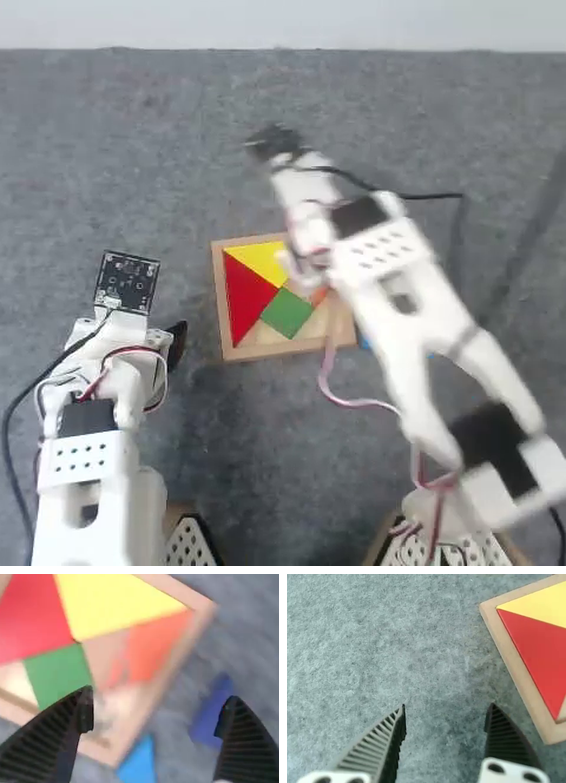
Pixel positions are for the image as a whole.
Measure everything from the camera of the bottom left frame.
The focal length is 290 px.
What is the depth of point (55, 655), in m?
0.176
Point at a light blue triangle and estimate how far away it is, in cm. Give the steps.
Location: (137, 766)
Edges: (116, 771), (153, 769)
Span in the image = √((153 − 116)² + (771 − 769)²) = 37 px
Real span ≈ 2.6 cm
Distance from the camera = focal length × real span / span in the image = 290 × 2.6 / 37 = 20.4 cm
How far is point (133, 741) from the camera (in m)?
0.196
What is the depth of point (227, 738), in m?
0.096
